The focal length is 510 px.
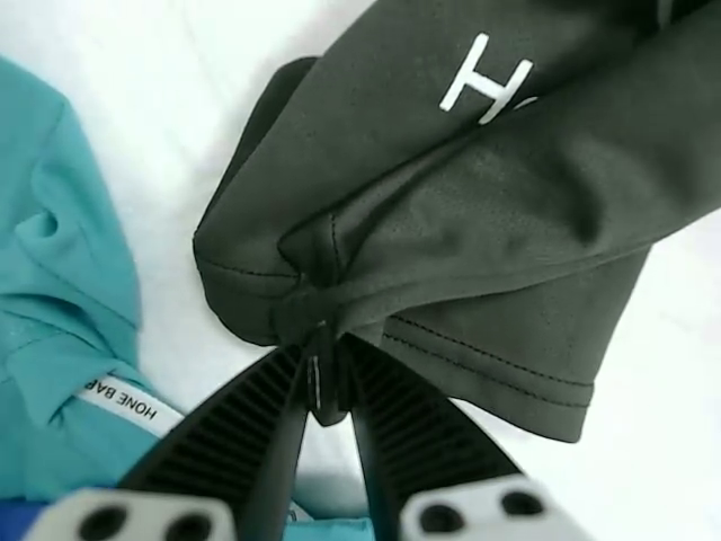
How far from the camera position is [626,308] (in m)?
0.15

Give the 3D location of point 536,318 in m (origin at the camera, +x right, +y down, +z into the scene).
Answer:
(0.052, 0.015, 0.143)

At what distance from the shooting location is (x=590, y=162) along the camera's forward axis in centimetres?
12.2

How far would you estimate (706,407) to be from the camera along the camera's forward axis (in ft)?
0.52

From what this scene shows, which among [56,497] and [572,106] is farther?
[56,497]

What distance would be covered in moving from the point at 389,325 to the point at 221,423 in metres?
0.07

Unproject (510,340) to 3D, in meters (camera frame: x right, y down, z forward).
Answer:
(0.046, 0.022, 0.146)

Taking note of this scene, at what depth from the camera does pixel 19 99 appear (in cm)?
13.7

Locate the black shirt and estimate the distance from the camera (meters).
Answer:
[451, 203], 0.130 meters

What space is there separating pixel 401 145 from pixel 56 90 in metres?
0.09

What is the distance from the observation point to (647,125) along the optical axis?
0.387 feet

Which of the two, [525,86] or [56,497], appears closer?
[525,86]

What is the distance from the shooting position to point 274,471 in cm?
9.0

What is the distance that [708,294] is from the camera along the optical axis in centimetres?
14.8

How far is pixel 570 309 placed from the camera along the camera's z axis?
142mm

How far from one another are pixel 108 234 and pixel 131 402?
0.05 metres

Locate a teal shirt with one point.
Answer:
(56, 293)

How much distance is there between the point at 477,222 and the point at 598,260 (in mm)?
34
